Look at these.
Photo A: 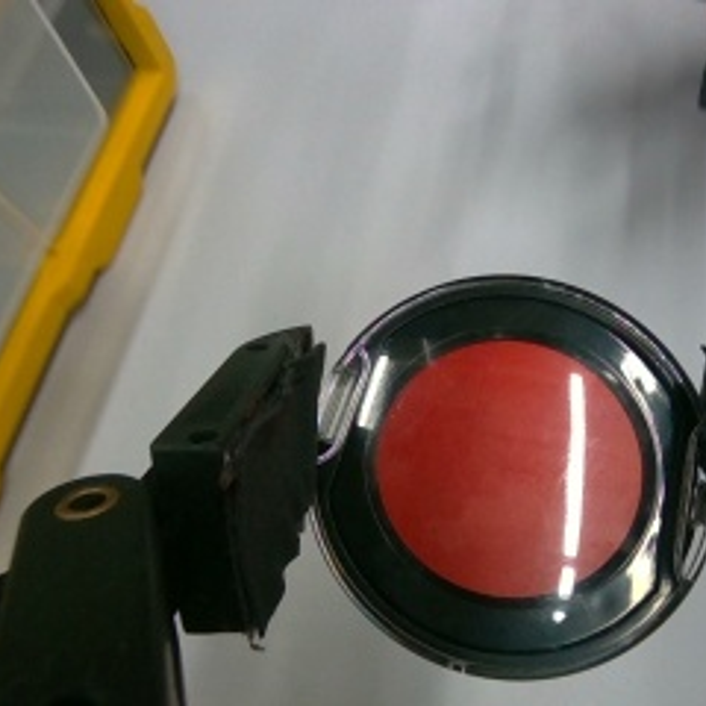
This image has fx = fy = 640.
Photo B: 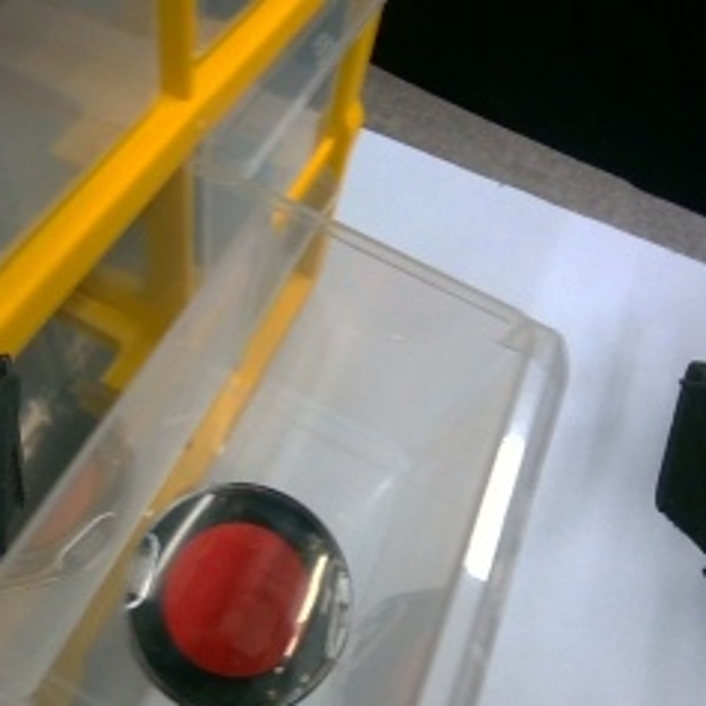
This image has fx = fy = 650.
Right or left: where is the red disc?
left
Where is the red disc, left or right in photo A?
right
